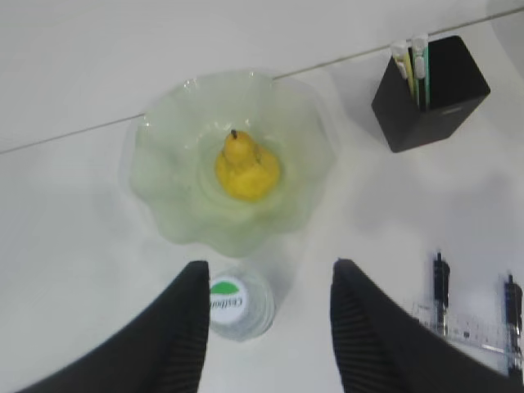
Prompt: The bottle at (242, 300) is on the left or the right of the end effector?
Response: Left.

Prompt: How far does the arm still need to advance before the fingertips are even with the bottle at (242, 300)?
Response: About 12.1 centimeters along the axis.

